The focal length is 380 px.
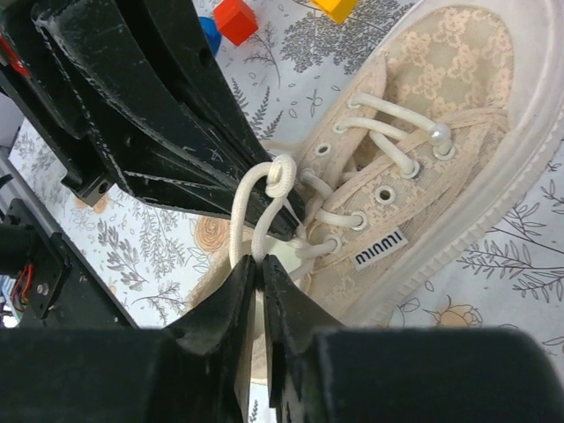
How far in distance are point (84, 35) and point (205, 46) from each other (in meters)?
0.047

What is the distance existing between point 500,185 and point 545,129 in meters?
0.029

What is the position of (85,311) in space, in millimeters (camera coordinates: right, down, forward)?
(-203, 103, 378)

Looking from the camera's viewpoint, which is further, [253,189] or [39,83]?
[253,189]

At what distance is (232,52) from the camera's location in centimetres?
33.4

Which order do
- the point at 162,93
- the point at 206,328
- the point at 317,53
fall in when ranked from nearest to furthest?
the point at 206,328 < the point at 162,93 < the point at 317,53

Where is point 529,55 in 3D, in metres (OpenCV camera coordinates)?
(0.100, -0.064, 0.160)

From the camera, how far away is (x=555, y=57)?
15.9cm

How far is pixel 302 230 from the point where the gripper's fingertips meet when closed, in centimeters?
3.3

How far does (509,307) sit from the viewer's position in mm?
187

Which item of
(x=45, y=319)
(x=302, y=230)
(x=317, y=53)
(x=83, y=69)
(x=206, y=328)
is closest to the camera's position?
(x=206, y=328)

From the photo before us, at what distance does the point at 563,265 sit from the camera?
180mm

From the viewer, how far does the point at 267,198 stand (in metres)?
0.157

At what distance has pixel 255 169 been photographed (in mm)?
150

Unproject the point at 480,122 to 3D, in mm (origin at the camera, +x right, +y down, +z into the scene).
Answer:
(83, -37, 165)

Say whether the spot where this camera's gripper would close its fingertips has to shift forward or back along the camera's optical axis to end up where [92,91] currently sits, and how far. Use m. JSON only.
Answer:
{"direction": "back", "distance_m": 0.019}

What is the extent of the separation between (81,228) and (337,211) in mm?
349

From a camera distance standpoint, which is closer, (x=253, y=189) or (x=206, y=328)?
(x=206, y=328)

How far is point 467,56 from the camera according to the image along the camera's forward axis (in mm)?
180

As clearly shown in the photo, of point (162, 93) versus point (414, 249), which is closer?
point (162, 93)

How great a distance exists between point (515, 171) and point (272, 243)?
0.112 meters

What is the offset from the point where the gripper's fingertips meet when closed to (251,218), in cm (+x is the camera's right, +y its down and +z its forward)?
(-0.5, -1.7, 2.2)

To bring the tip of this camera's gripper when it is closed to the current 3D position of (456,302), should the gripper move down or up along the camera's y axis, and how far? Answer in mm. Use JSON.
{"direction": "down", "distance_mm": 27}

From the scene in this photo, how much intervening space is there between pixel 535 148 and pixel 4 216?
59.2 centimetres

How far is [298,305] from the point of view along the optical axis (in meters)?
0.094

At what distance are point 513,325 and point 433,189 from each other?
8.0 cm

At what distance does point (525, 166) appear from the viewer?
17.4 cm
